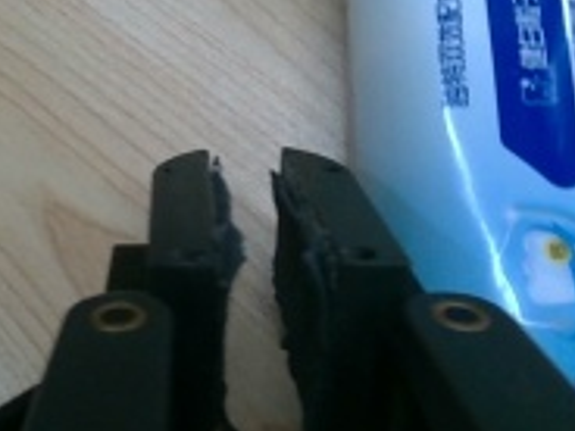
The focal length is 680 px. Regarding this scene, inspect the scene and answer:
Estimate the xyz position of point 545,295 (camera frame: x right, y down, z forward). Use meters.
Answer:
(0.035, 0.011, 0.101)

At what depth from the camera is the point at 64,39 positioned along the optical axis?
140 mm

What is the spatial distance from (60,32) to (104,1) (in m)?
0.012

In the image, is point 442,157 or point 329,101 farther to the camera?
point 329,101

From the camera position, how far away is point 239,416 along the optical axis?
0.119 metres

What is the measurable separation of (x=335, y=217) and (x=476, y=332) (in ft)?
0.069

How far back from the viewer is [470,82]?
0.352ft

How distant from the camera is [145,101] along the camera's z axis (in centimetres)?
13.5

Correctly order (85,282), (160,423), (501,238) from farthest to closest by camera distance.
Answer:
(85,282)
(501,238)
(160,423)

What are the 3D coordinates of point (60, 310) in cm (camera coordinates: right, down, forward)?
(-4.3, 1.8, 12.4)

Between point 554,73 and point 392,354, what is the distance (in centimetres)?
5.5

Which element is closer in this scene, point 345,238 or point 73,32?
point 345,238

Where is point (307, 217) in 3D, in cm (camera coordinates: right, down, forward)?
(0.2, 0.0, 8.5)

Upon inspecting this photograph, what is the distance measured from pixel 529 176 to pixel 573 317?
0.025 meters

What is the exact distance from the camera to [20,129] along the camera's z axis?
5.29 inches

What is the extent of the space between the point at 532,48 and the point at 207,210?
2.26 inches

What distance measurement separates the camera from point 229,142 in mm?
132

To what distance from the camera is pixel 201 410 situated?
7.8 centimetres

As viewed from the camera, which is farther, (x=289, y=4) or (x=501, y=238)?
(x=289, y=4)

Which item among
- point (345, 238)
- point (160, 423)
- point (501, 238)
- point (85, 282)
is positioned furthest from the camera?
point (85, 282)

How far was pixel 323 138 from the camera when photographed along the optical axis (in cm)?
13.2

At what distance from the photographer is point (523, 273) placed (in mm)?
102
